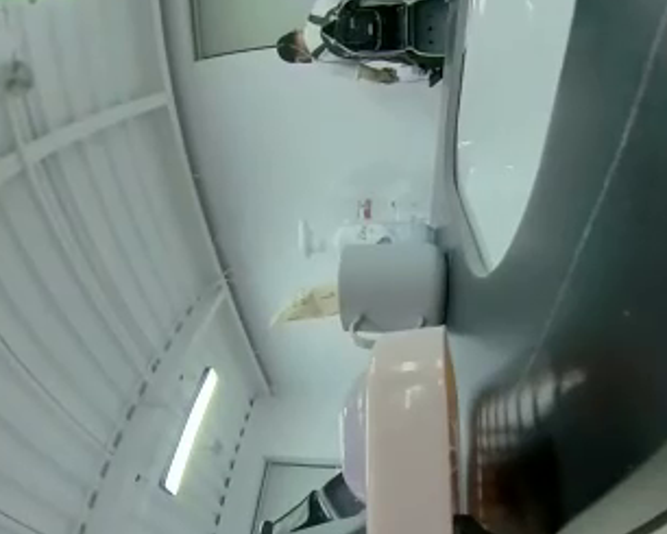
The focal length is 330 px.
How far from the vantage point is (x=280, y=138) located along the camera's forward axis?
2.881m

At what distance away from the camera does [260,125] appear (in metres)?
2.856

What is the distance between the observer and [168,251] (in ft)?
10.270

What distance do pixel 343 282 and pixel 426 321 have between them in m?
0.082

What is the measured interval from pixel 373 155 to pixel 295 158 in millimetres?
659

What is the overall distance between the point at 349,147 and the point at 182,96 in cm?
150.1

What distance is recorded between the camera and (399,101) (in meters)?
2.531

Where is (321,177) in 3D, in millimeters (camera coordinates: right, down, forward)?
(-115, -771, 2980)

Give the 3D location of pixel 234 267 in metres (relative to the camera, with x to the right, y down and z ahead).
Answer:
(-1.041, -0.020, 3.613)

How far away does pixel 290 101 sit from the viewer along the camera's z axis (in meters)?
2.715

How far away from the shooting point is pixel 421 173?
2.762 meters

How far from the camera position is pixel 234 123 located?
2885 millimetres

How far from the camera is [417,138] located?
2634mm

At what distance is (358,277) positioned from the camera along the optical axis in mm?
295

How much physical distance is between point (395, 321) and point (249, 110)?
295.5 centimetres

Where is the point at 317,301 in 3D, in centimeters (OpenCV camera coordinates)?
(-1.8, 3.7, 36.5)
